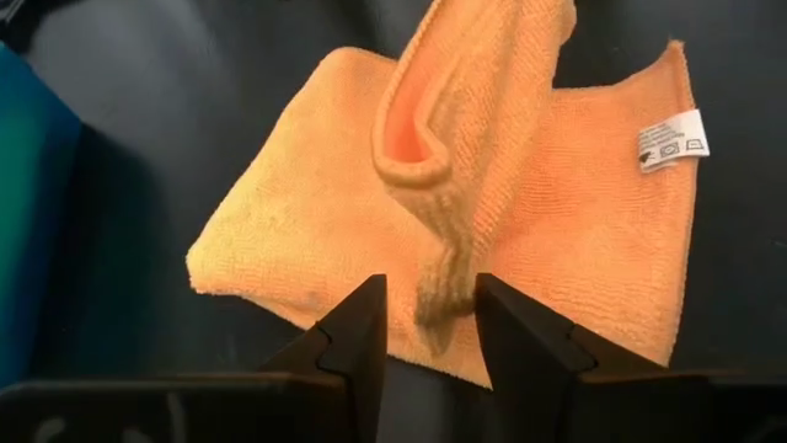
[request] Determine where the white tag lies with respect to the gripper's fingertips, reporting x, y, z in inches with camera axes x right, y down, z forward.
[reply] [3.9, -2.1, 1.7]
